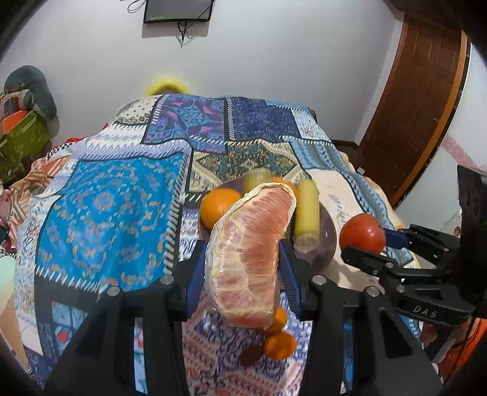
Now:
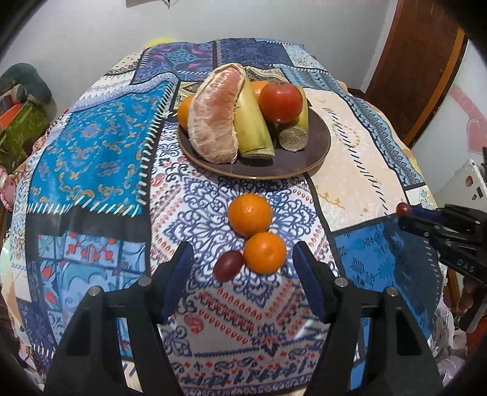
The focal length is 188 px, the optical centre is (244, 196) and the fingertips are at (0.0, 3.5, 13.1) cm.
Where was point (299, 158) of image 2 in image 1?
[309, 261]
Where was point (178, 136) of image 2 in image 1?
[200, 232]
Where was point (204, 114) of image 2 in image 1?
[239, 242]
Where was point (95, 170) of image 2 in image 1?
[116, 257]
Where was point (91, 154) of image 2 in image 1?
[107, 233]
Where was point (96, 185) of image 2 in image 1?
[119, 274]
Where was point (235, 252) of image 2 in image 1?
[256, 347]
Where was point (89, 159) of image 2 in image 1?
[105, 237]
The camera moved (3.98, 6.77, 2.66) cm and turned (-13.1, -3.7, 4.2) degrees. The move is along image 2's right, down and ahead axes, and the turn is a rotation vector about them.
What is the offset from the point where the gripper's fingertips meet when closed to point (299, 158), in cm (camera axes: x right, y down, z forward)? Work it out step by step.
In image 1: (309, 261)
Lens distortion: too large to triangulate
Depth: about 20.1 cm
Right of the camera: about 6.2 cm
Down from the camera: about -4.3 cm
From the fingertips = (right, down, depth) - fingertips = (6.2, -4.3, 20.1) - (0.0, 3.5, 13.1) = (6.2, -7.8, 7.0) cm
Is that point where the fingertips would close? no
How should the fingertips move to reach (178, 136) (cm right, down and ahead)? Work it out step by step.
In image 1: (200, 232)
Lens distortion: too large to triangulate
Depth: about 20.1 cm
Right of the camera: about -7.6 cm
Down from the camera: about -7.0 cm
From the fingertips = (right, down, depth) - fingertips = (-7.6, -7.0, 20.1) - (0.0, 3.5, 13.1) = (-7.6, -10.5, 7.0) cm
Is that point where the fingertips would close? no
